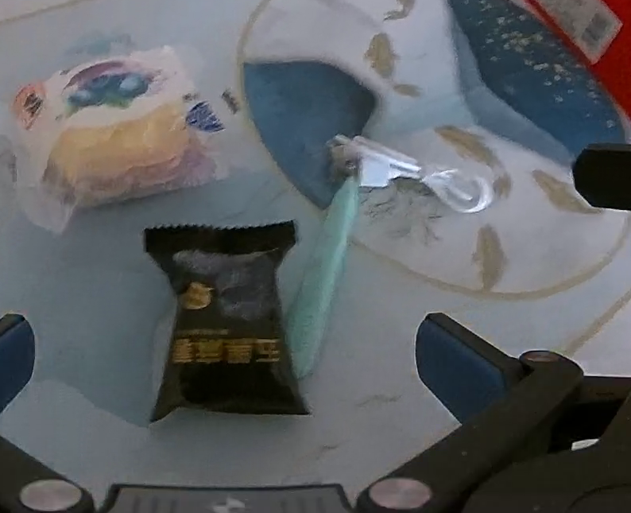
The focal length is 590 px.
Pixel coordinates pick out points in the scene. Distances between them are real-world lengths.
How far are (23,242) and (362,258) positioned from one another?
5.72 inches

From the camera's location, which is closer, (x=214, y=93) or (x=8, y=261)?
(x=8, y=261)

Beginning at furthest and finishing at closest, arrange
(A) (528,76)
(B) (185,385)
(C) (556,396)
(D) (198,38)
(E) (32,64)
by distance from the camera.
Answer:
(A) (528,76)
(D) (198,38)
(E) (32,64)
(B) (185,385)
(C) (556,396)

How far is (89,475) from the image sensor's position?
0.630 ft

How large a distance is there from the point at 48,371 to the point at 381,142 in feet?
0.621

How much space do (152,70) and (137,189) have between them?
0.164ft

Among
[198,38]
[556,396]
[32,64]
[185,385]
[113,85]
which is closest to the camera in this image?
[556,396]

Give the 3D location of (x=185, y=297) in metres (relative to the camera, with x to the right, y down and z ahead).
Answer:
(-0.044, 0.014, 0.202)

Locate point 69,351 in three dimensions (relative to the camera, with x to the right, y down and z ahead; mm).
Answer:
(-92, 38, 211)

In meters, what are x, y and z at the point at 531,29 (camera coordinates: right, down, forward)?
(0.157, -0.153, 0.379)

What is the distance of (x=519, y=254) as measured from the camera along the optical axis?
0.280 m

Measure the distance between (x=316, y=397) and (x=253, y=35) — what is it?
20.0cm

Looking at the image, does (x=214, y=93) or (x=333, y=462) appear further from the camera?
(x=214, y=93)

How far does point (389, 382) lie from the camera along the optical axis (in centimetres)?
23.5

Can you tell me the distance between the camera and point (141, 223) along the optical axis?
0.243 m

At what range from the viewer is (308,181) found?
10.76 inches

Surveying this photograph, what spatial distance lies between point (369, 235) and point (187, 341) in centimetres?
10.4

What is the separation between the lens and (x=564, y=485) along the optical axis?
6.4cm

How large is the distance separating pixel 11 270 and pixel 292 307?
11.6 centimetres

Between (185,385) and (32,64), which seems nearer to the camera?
(185,385)

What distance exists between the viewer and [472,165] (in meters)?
0.301

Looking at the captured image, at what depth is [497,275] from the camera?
0.271 meters

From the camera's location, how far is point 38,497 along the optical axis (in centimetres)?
5.9
